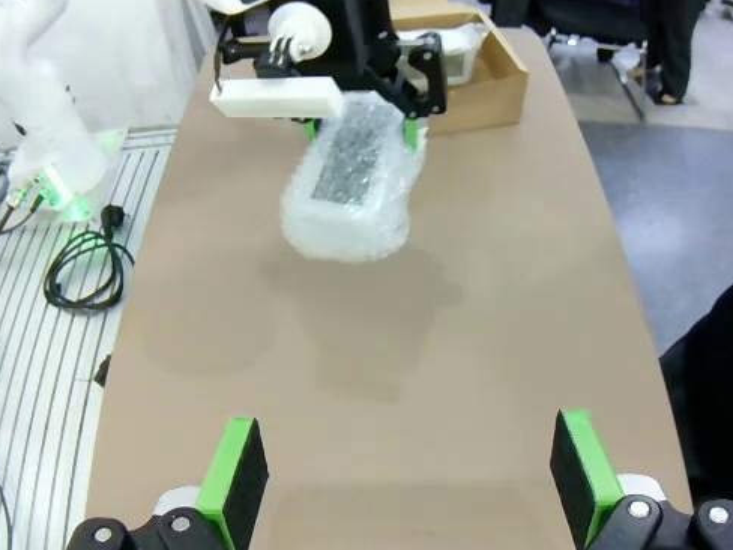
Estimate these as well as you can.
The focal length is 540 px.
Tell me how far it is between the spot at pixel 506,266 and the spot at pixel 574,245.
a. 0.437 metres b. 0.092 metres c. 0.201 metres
b. 0.092 metres
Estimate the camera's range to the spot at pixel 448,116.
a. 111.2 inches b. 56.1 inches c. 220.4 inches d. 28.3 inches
d. 28.3 inches
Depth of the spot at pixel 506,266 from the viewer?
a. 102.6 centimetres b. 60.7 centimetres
b. 60.7 centimetres
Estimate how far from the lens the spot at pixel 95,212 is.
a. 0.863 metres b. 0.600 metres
a. 0.863 metres
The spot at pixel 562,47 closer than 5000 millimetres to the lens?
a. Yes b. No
a. Yes
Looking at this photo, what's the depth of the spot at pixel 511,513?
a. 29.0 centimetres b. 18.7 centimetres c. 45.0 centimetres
c. 45.0 centimetres
